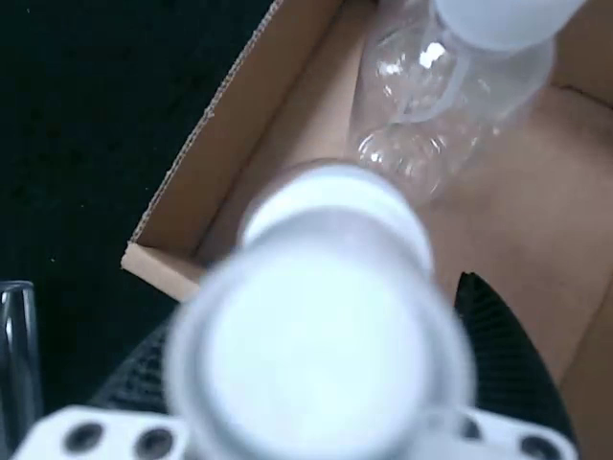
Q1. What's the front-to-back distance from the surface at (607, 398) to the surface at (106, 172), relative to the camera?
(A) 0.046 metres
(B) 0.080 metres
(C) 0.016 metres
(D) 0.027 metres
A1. A

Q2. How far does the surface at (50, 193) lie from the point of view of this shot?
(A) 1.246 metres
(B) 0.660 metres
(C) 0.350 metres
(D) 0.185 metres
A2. D

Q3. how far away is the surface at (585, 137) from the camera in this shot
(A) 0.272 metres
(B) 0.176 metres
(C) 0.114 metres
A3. B

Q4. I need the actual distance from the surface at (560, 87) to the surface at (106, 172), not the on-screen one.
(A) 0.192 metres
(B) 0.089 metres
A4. A

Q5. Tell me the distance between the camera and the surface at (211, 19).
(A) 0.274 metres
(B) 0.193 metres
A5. B

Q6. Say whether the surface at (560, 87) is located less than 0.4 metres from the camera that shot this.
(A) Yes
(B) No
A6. A

